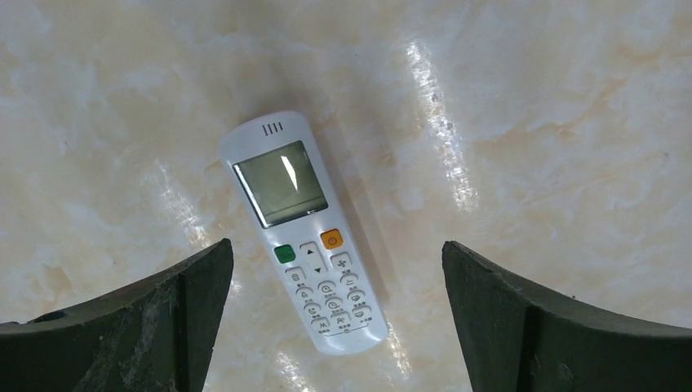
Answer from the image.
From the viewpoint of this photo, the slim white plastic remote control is 16.7 cm away.
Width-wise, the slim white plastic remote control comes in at 4.4 cm.
